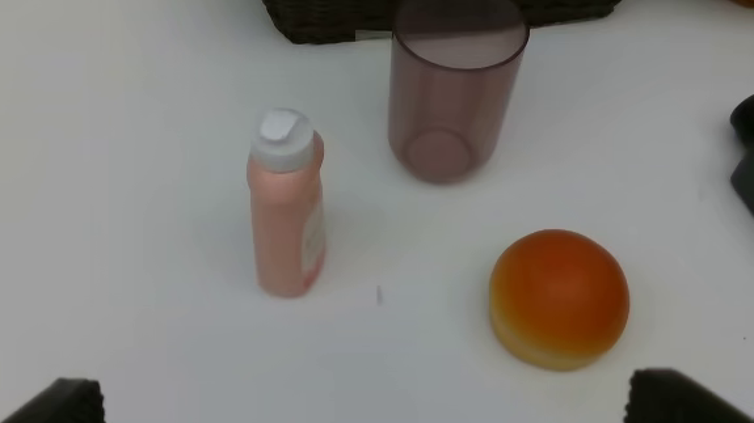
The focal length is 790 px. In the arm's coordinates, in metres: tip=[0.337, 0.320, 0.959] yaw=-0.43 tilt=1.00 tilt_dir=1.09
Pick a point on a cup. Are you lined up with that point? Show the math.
Cup: at (453, 84)
Spot straight below the gripper: below the image
Error right in the image ~ 0.067 m
Error up in the image ~ 0.221 m
Image right, in the arm's axes = (cos(yaw), sin(yaw)) = (cos(-0.43), sin(-0.43)) = (0.909, -0.417)
Image up, in the arm's axes = (-sin(yaw), cos(yaw)) = (0.417, 0.909)
Move = error right * image right + error up * image up = 0.067 * (0.909, -0.417) + 0.221 * (0.417, 0.909) = (0.153, 0.173) m
Target = tip + move = (0.337, 0.320) + (0.153, 0.173) = (0.490, 0.493) m
Distance to move = sqrt(0.153**2 + 0.173**2) = 0.231 m
Lined up (within 0.02 m)? 0.231 >= 0.02, so no
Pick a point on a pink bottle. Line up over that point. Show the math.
Pink bottle: at (287, 210)
Spot straight below the gripper: below the image
Error right in the image ~ -0.011 m
Error up in the image ~ 0.152 m
Image right, in the arm's axes = (cos(yaw), sin(yaw)) = (cos(-0.43), sin(-0.43)) = (0.909, -0.417)
Image up, in the arm's axes = (-sin(yaw), cos(yaw)) = (0.417, 0.909)
Move = error right * image right + error up * image up = -0.011 * (0.909, -0.417) + 0.152 * (0.417, 0.909) = (0.053, 0.143) m
Target = tip + move = (0.337, 0.320) + (0.053, 0.143) = (0.390, 0.463) m
Distance to move = sqrt(0.053**2 + 0.143**2) = 0.153 m
Lined up before moving (within 0.02 m)? 0.153 >= 0.02, so no
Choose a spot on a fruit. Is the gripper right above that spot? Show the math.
Fruit: at (560, 297)
Spot straight below the gripper: below the image
Error right in the image ~ 0.117 m
Error up in the image ~ 0.127 m
Image right, in the arm's axes = (cos(yaw), sin(yaw)) = (cos(-0.43), sin(-0.43)) = (0.909, -0.417)
Image up, in the arm's axes = (-sin(yaw), cos(yaw)) = (0.417, 0.909)
Move = error right * image right + error up * image up = 0.117 * (0.909, -0.417) + 0.127 * (0.417, 0.909) = (0.159, 0.067) m
Target = tip + move = (0.337, 0.320) + (0.159, 0.067) = (0.496, 0.387) m
Distance to move = sqrt(0.159**2 + 0.067**2) = 0.173 m
Lined up (within 0.02 m)? 0.173 >= 0.02, so no
